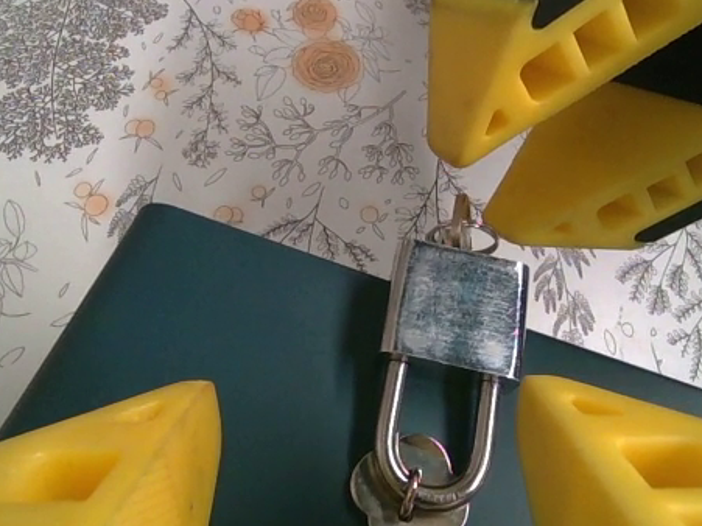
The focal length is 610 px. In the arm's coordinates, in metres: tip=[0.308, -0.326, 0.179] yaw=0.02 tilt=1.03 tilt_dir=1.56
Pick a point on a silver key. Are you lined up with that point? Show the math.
Silver key: at (368, 487)
Where the gripper would land, going straight down: (361, 445)
Error right in the picture ~ 0.002 m
Error up in the picture ~ -0.008 m
Picture right, in the arm's axes = (cos(yaw), sin(yaw)) = (cos(0.02), sin(0.02)) = (1.000, 0.020)
Picture up, in the arm's axes = (-sin(yaw), cos(yaw)) = (-0.020, 1.000)
Move = error right * picture right + error up * picture up = 0.002 * (1.000, 0.020) + (-0.008) * (-0.020, 1.000) = (0.002, -0.008) m
Goal = tip + move = (0.308, -0.326) + (0.002, -0.008) = (0.310, -0.334) m
Length of the move = sqrt(0.002**2 + (-0.008)**2) = 0.008 m
Lined up (within 0.02 m)? 0.008 < 0.02, so yes
